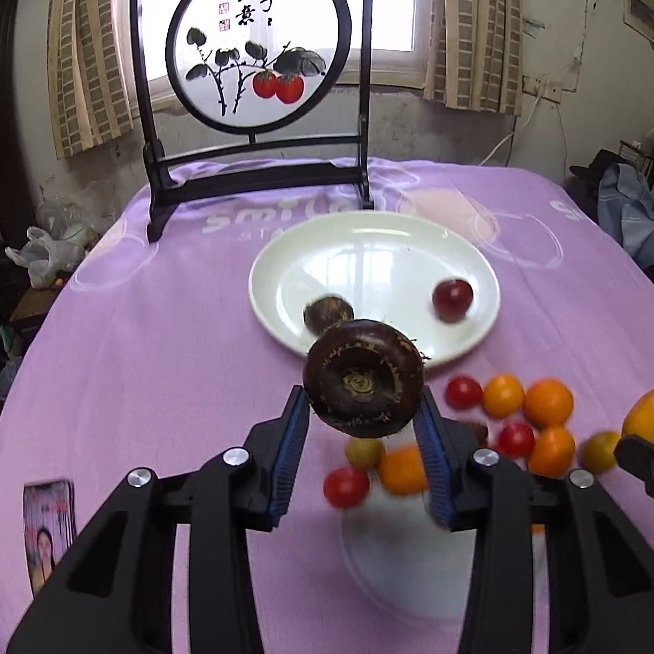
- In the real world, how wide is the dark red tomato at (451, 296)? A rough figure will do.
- 4 cm
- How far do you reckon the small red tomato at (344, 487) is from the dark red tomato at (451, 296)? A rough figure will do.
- 19 cm
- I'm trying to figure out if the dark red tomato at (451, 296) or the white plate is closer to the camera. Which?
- the dark red tomato
